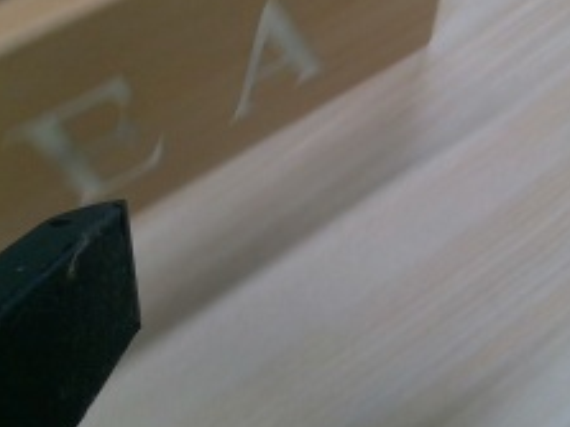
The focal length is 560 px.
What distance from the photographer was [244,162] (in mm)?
182

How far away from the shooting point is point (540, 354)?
0.480 ft

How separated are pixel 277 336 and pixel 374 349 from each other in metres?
0.027

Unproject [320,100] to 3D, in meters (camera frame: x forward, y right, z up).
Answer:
(0.183, 0.012, 0.037)

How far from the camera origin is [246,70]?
0.150 meters

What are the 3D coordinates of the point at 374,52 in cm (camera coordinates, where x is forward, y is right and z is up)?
(17.8, 2.9, 5.3)

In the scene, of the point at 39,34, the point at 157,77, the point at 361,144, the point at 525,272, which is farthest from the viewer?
the point at 361,144

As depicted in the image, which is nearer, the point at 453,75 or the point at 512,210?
the point at 512,210

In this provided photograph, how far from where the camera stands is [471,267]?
15.9cm

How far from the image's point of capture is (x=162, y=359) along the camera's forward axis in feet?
0.513

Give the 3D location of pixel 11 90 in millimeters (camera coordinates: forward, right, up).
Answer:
(119, -55, 25)

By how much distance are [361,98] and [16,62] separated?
10.9 cm

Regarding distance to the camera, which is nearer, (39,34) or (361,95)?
(39,34)

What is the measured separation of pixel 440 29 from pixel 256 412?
5.79 inches

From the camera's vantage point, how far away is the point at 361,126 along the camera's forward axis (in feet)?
0.605

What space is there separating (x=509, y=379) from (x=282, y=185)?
0.088 meters

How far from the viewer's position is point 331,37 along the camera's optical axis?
0.159 metres

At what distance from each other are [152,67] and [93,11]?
0.019 meters

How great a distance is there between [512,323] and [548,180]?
50 millimetres

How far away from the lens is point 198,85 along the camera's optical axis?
144 mm

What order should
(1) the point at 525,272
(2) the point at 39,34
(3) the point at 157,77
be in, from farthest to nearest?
(1) the point at 525,272, (3) the point at 157,77, (2) the point at 39,34

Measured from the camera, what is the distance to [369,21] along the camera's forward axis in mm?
164

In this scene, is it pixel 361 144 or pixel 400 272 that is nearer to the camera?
pixel 400 272
